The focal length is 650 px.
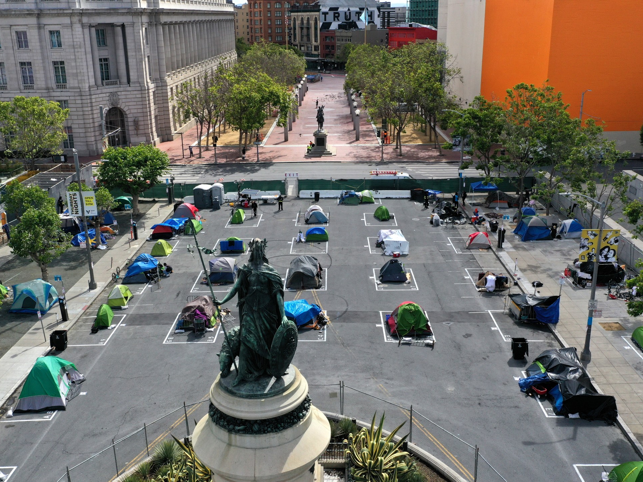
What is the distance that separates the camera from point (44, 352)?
107 ft

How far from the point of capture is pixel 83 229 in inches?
2040

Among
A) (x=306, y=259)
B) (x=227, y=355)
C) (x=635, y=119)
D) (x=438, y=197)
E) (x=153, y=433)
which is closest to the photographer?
(x=227, y=355)

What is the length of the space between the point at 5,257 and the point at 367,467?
34865mm

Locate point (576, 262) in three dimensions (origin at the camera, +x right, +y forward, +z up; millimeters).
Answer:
(16405, 41901, -1410)

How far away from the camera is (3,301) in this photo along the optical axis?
126 feet

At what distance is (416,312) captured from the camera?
3349 cm

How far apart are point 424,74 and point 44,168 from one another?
4510 cm

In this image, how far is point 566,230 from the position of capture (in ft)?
159

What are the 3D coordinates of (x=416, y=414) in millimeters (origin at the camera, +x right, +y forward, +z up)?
(3932, 26857, -7172)

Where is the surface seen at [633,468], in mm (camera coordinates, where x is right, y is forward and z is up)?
(10250, 21473, -7487)

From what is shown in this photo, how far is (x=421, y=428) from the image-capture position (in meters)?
25.9

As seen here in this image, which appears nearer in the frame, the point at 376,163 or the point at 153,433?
the point at 153,433

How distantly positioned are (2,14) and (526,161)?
60674mm

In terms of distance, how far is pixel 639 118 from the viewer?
73.1 meters

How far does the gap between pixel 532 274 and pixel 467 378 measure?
14379 millimetres

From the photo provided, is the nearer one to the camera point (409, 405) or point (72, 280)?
point (409, 405)

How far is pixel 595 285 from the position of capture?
29.9 metres

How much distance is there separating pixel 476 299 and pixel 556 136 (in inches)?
727

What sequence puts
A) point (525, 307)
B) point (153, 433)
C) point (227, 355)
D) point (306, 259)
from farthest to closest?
point (306, 259) → point (525, 307) → point (153, 433) → point (227, 355)

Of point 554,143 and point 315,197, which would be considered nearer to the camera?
point 554,143

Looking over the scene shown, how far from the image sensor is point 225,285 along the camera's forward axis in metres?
40.9

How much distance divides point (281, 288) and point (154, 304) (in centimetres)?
2242
